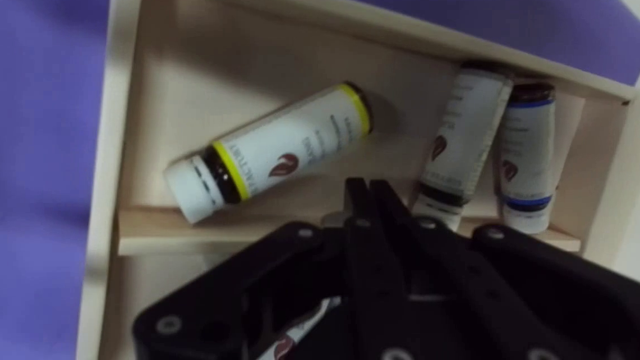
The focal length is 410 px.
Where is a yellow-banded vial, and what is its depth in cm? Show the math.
Location: (292, 144)
Endpoints: (172, 194), (369, 107)
Size in the image = sqrt((369 - 172)^2 + (194 - 107)^2) = 215 px
Actual size ≈ 8.2 cm
Distance = focal length * actual size / size in the image = 410 * 8.2 / 215 = 15.6 cm
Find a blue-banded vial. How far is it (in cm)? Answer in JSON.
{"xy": [527, 153], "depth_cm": 20.6}
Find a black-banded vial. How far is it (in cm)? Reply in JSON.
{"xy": [459, 136], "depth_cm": 18.7}
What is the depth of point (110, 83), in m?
0.124
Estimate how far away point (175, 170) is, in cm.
14.4
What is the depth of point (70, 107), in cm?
13.4
